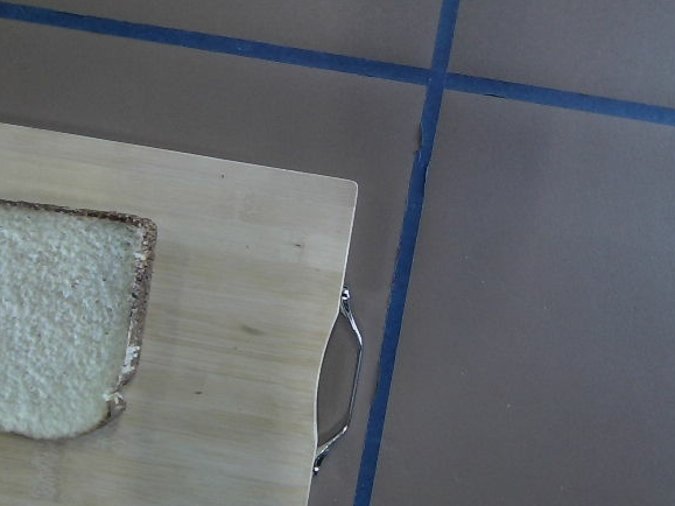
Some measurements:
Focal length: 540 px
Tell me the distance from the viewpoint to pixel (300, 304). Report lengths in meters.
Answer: 0.326 meters
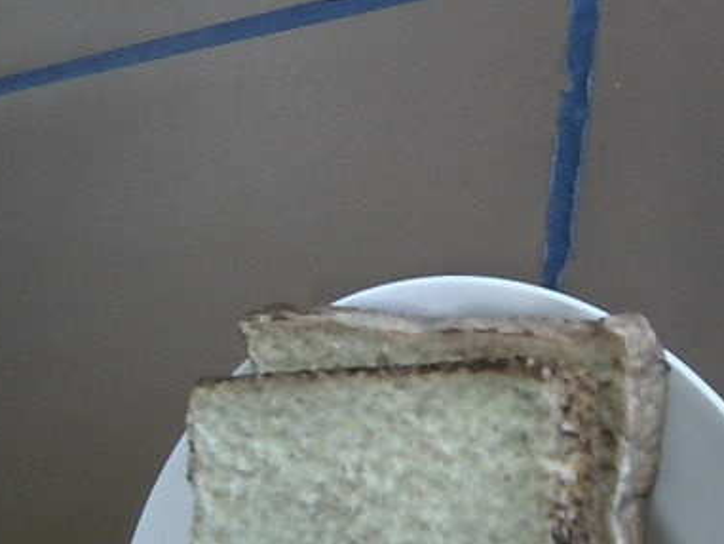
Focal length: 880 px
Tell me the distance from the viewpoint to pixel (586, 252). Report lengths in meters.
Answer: 0.240 meters
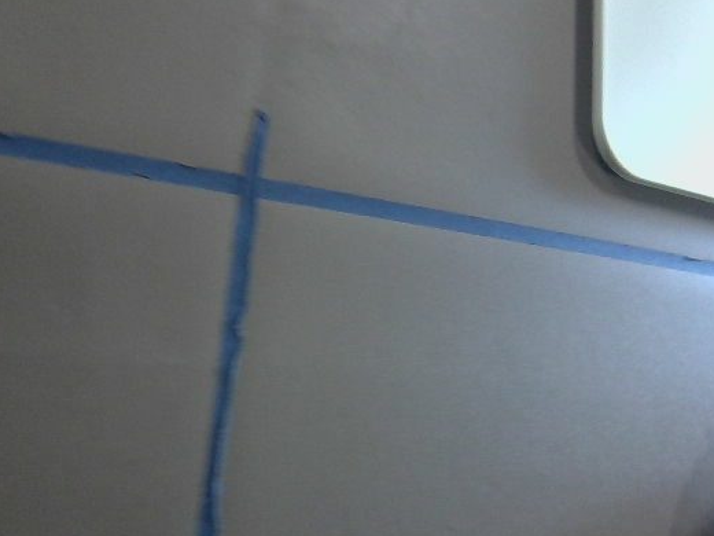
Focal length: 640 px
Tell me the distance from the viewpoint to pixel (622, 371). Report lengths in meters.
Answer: 0.377 meters
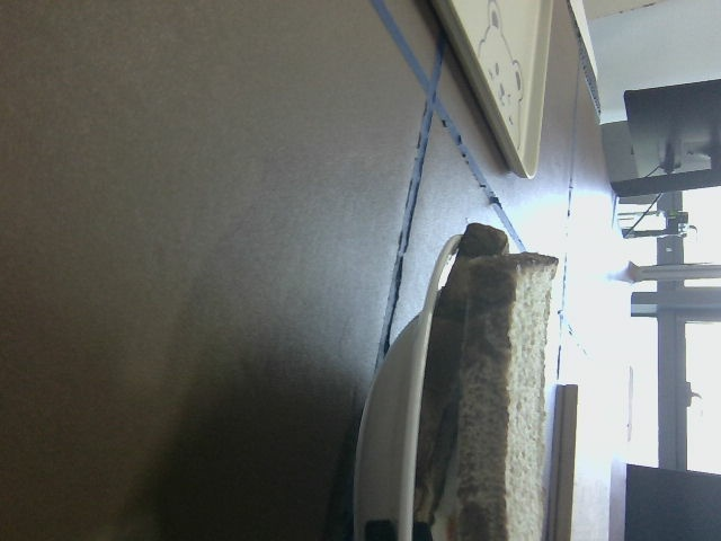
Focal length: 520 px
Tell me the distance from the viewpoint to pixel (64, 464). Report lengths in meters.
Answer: 0.122 meters
